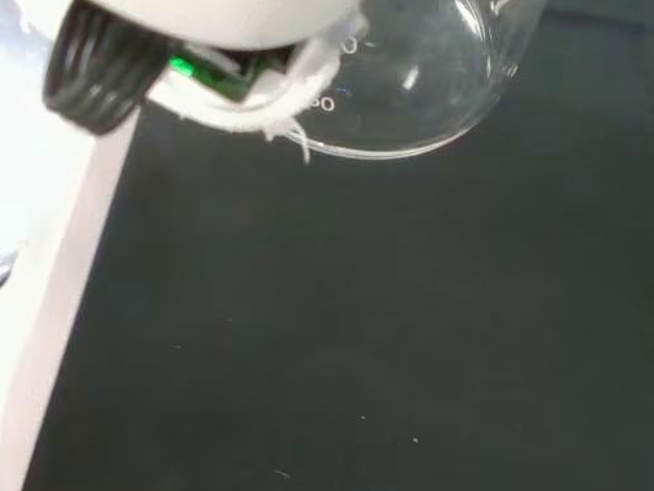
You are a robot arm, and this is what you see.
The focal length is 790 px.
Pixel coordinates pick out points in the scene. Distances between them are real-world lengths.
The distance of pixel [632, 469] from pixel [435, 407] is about 8.3 centimetres.
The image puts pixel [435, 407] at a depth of 32.5 centimetres.
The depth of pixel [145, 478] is 29.0 centimetres.
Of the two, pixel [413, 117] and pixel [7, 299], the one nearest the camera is pixel [7, 299].
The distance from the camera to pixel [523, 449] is 32.1 centimetres.
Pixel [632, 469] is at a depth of 32.3 centimetres.
